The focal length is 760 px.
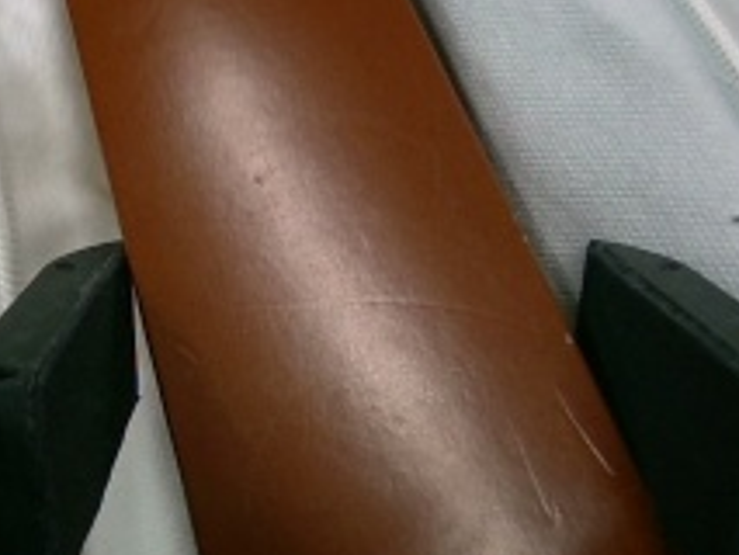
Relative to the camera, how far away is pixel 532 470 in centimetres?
8.3

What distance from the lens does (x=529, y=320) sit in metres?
0.088

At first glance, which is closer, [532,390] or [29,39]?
[532,390]

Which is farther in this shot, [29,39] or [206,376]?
[29,39]

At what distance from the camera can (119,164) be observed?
0.090 meters

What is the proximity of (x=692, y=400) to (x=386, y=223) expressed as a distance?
3.7 centimetres

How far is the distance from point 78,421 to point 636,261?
0.203ft

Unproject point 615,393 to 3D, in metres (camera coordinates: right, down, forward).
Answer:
(0.027, 0.013, 0.087)

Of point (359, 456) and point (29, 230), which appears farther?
point (29, 230)

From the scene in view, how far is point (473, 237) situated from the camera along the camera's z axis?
9.0cm

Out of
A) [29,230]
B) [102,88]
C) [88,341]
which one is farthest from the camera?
[29,230]

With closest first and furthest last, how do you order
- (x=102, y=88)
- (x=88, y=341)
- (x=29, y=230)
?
(x=88, y=341)
(x=102, y=88)
(x=29, y=230)

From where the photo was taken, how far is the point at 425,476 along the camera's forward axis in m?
0.082

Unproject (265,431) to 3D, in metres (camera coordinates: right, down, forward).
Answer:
(-0.012, 0.017, 0.082)

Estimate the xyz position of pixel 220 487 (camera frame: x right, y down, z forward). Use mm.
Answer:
(-16, 23, 81)

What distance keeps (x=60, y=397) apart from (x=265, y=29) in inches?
2.16

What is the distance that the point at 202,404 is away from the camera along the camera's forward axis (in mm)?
83

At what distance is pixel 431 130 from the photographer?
9.3 centimetres

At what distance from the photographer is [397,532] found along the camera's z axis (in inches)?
3.14

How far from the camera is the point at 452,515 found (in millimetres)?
81

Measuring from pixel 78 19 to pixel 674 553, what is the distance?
0.310 ft

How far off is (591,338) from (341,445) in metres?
0.032
